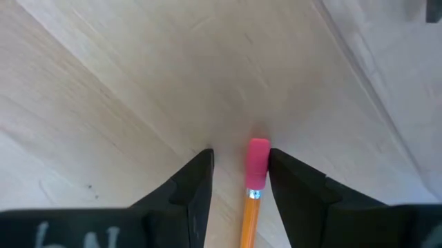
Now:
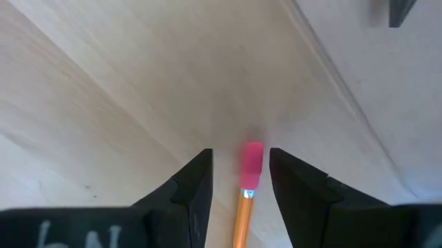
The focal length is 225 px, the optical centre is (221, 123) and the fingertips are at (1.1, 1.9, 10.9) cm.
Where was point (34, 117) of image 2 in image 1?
[34, 114]
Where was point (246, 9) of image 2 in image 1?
out of view
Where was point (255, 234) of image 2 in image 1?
[263, 237]
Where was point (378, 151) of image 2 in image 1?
[400, 149]
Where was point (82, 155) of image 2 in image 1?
[83, 153]
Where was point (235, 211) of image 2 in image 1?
[241, 212]
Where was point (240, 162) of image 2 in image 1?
[245, 160]
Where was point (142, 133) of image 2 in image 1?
[144, 131]
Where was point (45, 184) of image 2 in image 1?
[46, 184]
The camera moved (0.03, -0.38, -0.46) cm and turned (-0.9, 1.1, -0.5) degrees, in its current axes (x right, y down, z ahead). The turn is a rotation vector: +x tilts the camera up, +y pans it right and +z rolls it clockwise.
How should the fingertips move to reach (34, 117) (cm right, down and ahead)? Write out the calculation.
Same point in image 1: (34, 114)
Lens distortion: small
Corrected for the turn = (34, 114) rotated by (0.9, -1.1, 0.5) degrees = (27, 109)
Disparity in y = 109 − 117 = -8 px, too small to triangulate
Estimated depth ≈ 10.0 cm
Right of the camera = (x − centre x) × depth ÷ focal length = (34 − 221) × 10.0 ÷ 225 = -8.3 cm
Down from the camera = (y − centre y) × depth ÷ focal length = (117 − 123) × 10.0 ÷ 225 = -0.3 cm
Offset = (right, down, depth) − fingertips = (-8.3, -0.3, 10.0) − (1.1, 1.9, 10.9) = (-9.4, -2.2, -0.9) cm
Between the fingers? no
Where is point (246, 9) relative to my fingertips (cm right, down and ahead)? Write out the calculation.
Same point in image 1: out of view, so can't triangulate
Estimated depth ≈ 9.4 cm
Right of the camera = (x − centre x) × depth ÷ focal length = (246 − 221) × 9.4 ÷ 225 = 1.0 cm
Down from the camera = (y − centre y) × depth ÷ focal length = (9 − 123) × 9.4 ÷ 225 = -4.8 cm
Offset = (right, down, depth) − fingertips = (1.0, -4.8, 9.4) − (1.1, 1.9, 10.9) = (-0.1, -6.7, -1.5) cm
Between the fingers? no
